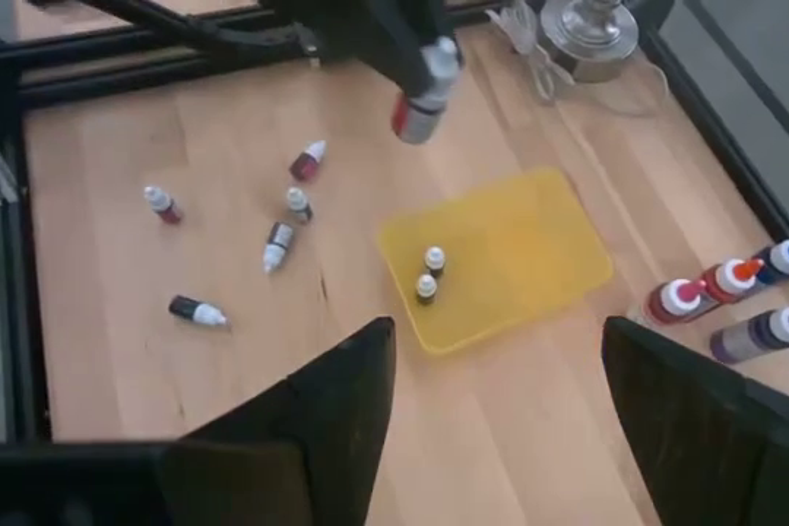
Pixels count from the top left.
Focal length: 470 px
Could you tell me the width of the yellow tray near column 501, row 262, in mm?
152mm

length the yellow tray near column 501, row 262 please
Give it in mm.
around 218mm

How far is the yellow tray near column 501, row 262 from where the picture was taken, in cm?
48.3cm from the camera.

